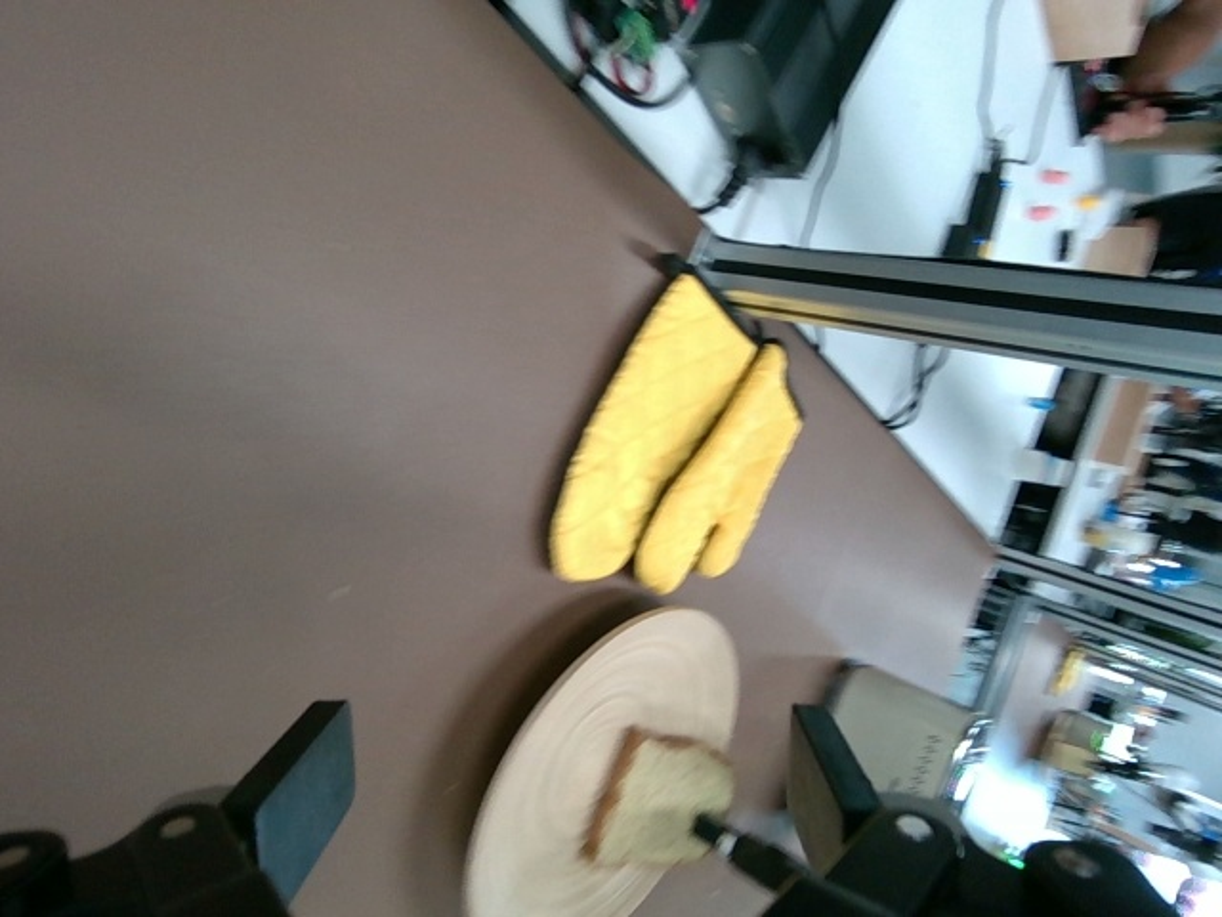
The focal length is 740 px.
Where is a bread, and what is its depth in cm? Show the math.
Location: (669, 778)
Endpoints: (640, 864), (689, 739)
Size in pixels = √((689 − 640)² + (864 − 739)²) = 134 px
Physical size ≈ 11.3 cm
Distance from the camera = focal length × physical size ÷ size in pixels = 740 × 11.3 ÷ 134 = 62.4 cm
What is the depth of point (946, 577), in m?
1.294
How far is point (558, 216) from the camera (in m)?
0.445
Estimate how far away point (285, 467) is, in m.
0.361
